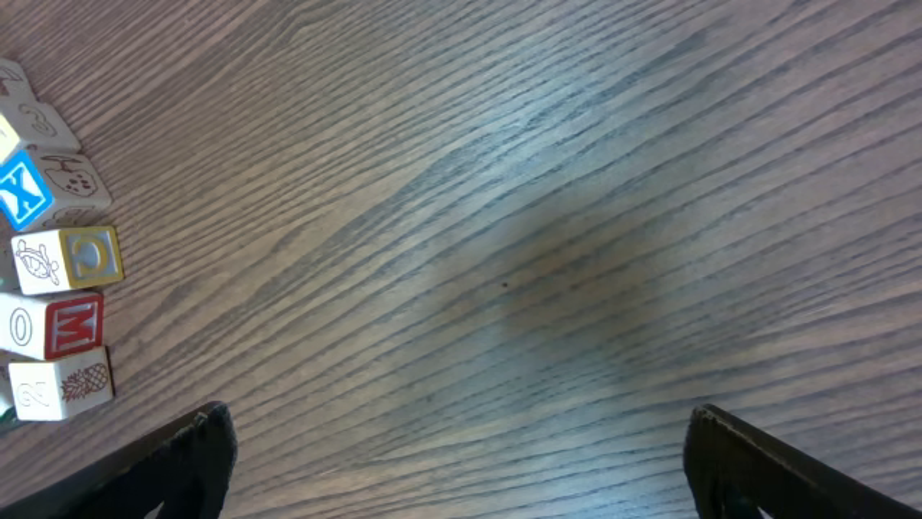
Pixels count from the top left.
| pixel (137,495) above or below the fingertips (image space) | Below |
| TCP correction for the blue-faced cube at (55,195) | Left 19 centimetres and up 1 centimetre |
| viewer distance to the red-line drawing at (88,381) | 25 centimetres |
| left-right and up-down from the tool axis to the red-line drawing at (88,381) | Left 20 centimetres and down 9 centimetres |
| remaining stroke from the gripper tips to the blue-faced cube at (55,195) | 14 centimetres |
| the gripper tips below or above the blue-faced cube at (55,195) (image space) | Below |
